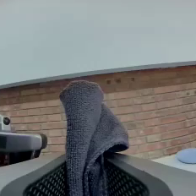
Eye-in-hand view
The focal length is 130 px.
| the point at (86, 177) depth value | 8 cm |
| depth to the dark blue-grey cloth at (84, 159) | 8 cm |
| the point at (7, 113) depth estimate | 98 cm |
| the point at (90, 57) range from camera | 89 cm |
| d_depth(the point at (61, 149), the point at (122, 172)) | 84 cm |
